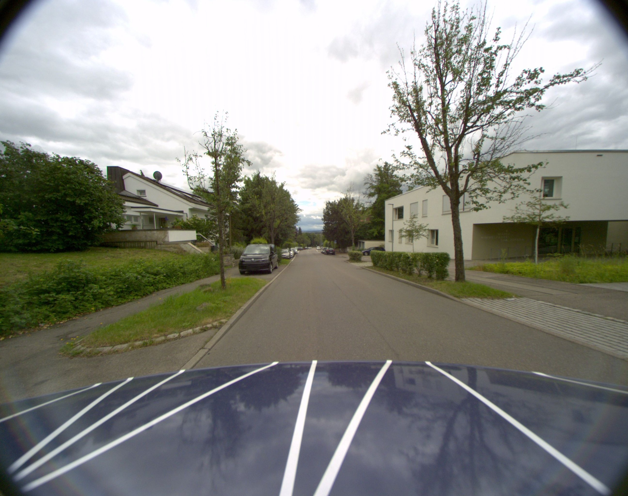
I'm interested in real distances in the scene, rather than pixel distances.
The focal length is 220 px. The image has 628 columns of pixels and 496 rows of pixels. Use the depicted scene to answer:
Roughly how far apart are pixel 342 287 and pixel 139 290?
7291mm

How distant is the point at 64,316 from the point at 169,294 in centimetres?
318

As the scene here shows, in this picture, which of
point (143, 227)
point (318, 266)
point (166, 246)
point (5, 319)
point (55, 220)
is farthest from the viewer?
point (143, 227)

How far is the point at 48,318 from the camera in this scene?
5.02 metres

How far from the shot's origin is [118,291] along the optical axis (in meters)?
6.77

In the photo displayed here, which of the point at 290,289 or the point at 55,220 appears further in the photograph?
the point at 55,220

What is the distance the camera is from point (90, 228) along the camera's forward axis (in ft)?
35.4

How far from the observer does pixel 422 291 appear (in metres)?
7.72

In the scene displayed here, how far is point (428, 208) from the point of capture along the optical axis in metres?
24.9

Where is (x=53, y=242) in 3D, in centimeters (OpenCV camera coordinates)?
(-1267, -41, 1067)

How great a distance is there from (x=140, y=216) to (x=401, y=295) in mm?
22784

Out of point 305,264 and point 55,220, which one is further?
point 305,264

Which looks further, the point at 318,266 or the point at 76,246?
the point at 318,266

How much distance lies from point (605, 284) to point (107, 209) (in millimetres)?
22356

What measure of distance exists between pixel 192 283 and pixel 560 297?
13.8m

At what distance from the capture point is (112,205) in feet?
40.5

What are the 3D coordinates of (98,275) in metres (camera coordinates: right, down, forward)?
(-7.19, 0.85, 7.33)

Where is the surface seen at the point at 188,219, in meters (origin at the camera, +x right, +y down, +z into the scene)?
(-12.59, -3.14, 21.99)

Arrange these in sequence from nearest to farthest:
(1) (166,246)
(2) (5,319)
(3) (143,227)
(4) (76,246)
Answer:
(2) (5,319) → (4) (76,246) → (1) (166,246) → (3) (143,227)

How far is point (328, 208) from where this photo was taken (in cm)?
4666

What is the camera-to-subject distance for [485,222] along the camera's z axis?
16.9m

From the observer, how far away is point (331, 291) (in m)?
8.20

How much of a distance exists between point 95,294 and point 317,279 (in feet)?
26.5
